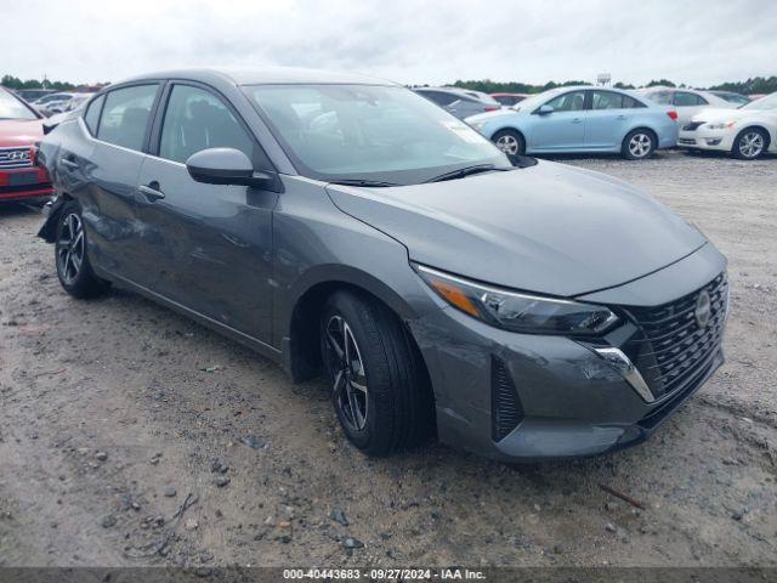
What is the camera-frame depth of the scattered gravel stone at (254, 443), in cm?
301.4
